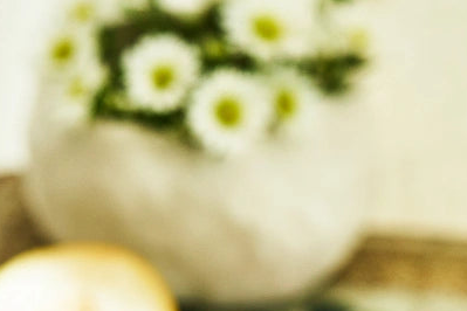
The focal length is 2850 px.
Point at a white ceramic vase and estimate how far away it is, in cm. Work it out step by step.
Pixel: (206, 201)
Edge pixels: (23, 180), (364, 219)
Span in pixels = sqrt((364 - 23)^2 + (219 - 180)^2) = 343 px
Actual span: about 11.4 cm
Distance = focal length * actual span / span in pixels = 2850 * 11.4 / 343 = 94.7 cm
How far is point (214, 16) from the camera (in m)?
0.952
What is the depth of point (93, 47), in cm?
94.5
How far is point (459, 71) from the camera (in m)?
1.148
